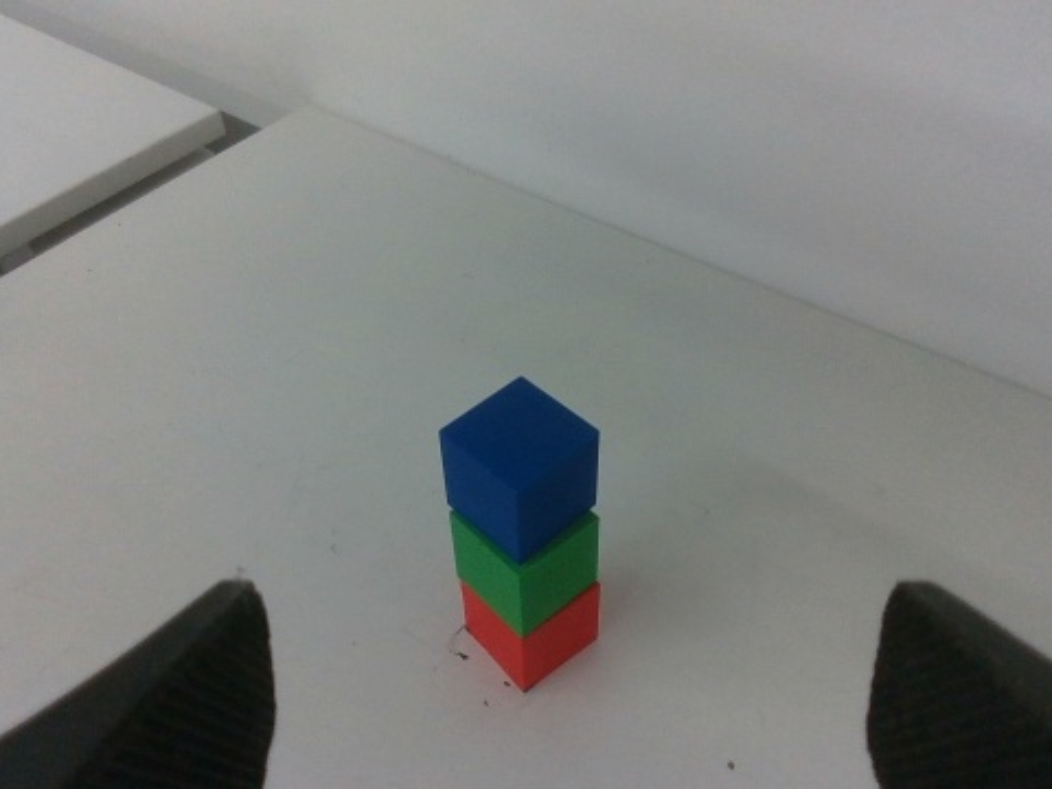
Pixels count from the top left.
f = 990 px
* **grip width for the small matte blue cube @ (x=520, y=448):** 7.1cm
* **the small matte blue cube @ (x=520, y=448) depth value:** 41.4cm
* **distance between the small matte blue cube @ (x=520, y=448) and the small matte green cube @ (x=524, y=590):** 7.0cm
* **the small matte green cube @ (x=524, y=590) distance from lens:** 44.0cm
